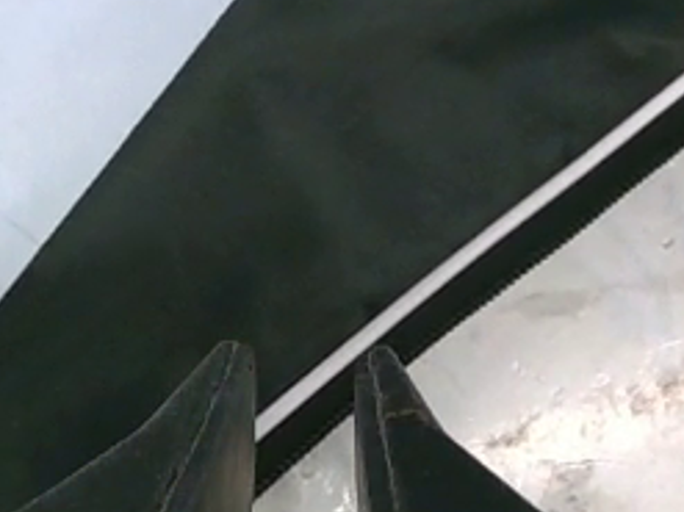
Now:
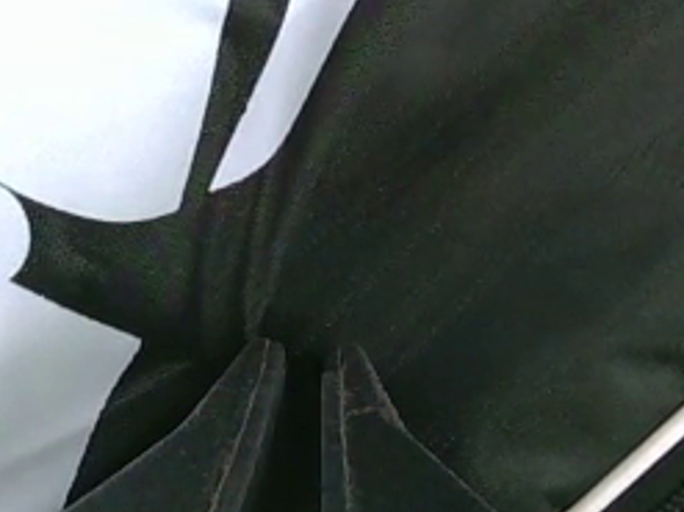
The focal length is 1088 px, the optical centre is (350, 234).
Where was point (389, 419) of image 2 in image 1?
on the gripper
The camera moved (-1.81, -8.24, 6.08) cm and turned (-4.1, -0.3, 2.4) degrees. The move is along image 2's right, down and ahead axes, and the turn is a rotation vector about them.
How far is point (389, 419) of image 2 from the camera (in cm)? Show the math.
Same point in image 1: it moves with the camera, so can't triangulate
Estimated depth ~ 11.5 cm
